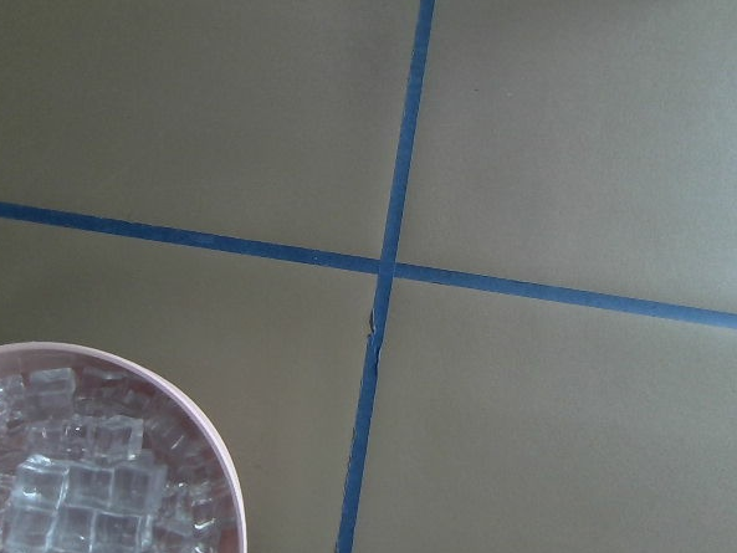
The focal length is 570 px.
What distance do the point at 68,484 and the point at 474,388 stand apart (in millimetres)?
245

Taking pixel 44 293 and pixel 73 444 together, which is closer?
pixel 73 444

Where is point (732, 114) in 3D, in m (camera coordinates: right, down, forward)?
(0.257, -0.114, 0.399)

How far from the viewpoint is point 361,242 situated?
38.6 cm

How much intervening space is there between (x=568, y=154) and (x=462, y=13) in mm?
123

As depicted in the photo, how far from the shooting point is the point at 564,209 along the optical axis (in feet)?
1.285

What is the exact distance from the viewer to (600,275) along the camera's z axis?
0.389m

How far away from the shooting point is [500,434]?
0.380 metres

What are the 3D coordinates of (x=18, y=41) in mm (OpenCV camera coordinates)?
(-235, -158, 390)

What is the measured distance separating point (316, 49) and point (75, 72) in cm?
16.2

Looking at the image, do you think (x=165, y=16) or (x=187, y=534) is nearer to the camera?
(x=187, y=534)

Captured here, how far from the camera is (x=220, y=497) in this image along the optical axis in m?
0.315

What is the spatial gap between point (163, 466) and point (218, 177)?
0.185 meters

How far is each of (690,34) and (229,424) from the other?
0.418 m

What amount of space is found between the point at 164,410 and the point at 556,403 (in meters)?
0.247

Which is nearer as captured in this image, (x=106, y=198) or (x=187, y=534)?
(x=187, y=534)

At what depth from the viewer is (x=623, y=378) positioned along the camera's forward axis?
38.4 centimetres

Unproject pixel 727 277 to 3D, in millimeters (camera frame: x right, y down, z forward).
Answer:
(248, 1, 391)

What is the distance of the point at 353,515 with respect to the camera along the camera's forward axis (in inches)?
14.69

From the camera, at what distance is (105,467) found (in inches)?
12.47

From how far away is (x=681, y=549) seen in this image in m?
0.377
